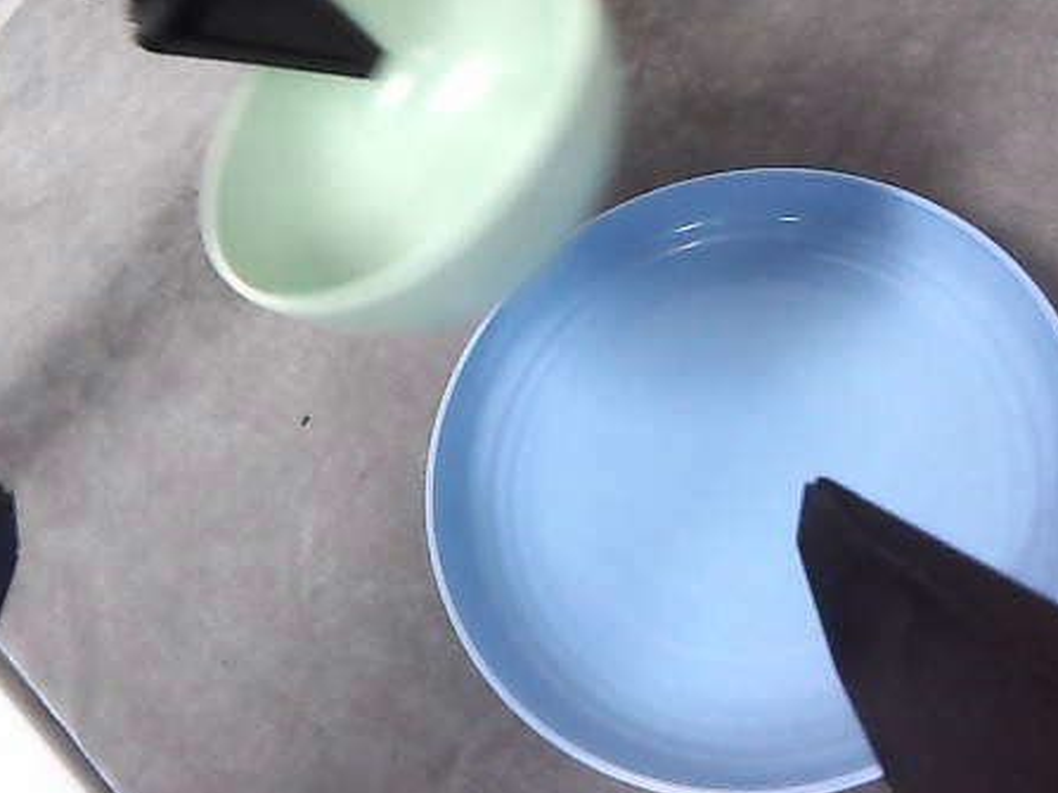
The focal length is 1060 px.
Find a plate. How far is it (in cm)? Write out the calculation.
Pixel: (768, 479)
Endpoints: (507, 706), (1005, 251)
Size in pixels = √((1005 − 507)² + (706 − 251)²) = 675 px
Real size ≈ 19.6 cm
Depth = focal length × real size / size in pixels = 1060 × 19.6 / 675 = 30.8 cm
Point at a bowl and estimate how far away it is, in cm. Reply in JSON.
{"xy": [413, 131], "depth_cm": 39.6}
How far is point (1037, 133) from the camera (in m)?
0.350
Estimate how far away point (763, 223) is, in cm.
36.8
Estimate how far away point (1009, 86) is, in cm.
36.4
